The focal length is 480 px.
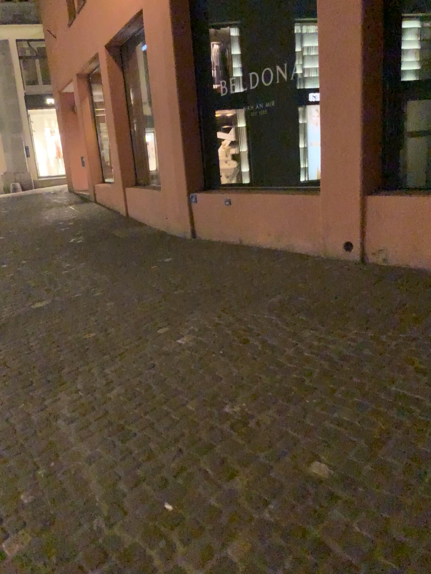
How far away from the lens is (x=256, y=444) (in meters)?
2.12

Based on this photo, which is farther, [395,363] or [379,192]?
[379,192]

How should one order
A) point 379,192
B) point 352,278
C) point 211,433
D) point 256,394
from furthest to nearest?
point 379,192 → point 352,278 → point 256,394 → point 211,433

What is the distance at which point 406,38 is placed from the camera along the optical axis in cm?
418

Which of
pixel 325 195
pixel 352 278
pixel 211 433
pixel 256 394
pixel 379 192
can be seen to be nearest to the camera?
pixel 211 433

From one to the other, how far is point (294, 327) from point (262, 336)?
0.80 ft

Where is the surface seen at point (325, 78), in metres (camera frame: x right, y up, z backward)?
(1.06, 1.93, -4.57)

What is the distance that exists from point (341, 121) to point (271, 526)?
12.8 ft

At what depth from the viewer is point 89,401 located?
2.70 metres

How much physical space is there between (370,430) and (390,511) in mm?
476

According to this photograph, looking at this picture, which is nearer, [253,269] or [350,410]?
[350,410]

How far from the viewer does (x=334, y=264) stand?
15.1ft

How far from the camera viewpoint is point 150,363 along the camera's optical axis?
3057 millimetres

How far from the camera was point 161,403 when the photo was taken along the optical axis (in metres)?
2.56

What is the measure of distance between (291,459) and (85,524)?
2.78 feet

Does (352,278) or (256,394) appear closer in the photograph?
(256,394)

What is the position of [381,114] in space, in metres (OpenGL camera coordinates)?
(1.56, 1.56, -4.49)

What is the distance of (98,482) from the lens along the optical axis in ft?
6.64

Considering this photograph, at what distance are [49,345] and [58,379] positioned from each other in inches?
25.2

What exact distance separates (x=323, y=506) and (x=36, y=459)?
4.38 feet

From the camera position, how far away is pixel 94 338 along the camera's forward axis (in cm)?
362

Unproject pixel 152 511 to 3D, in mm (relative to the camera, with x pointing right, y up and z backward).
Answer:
(-235, -876, -1819)

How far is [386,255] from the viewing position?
14.7 feet
